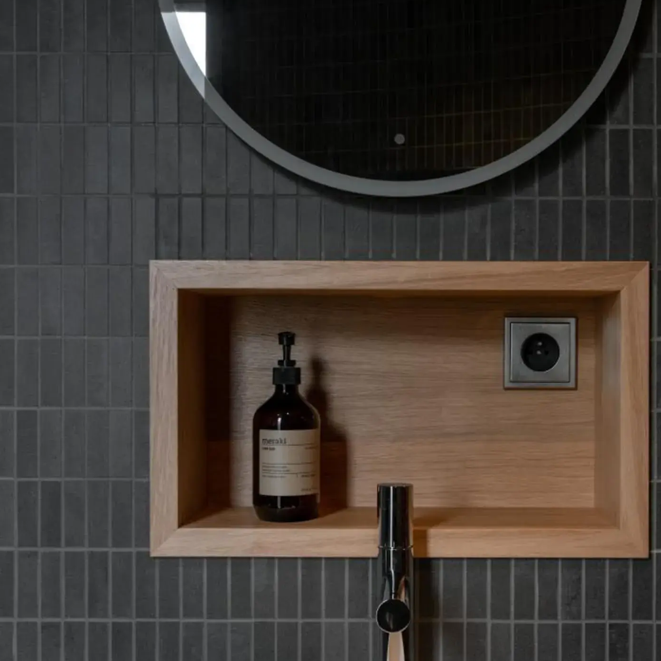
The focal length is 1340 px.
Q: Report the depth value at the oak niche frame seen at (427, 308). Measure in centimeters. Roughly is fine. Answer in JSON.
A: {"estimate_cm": 155}
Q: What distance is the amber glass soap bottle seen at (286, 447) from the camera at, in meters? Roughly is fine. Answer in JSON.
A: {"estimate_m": 1.45}
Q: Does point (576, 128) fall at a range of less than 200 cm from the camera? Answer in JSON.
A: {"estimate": true}
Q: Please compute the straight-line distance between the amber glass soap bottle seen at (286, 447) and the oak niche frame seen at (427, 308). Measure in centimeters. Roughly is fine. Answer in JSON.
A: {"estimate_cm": 24}
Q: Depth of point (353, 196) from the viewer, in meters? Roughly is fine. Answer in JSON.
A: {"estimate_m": 1.45}
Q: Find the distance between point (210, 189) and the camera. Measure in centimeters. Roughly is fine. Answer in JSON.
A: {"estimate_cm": 145}
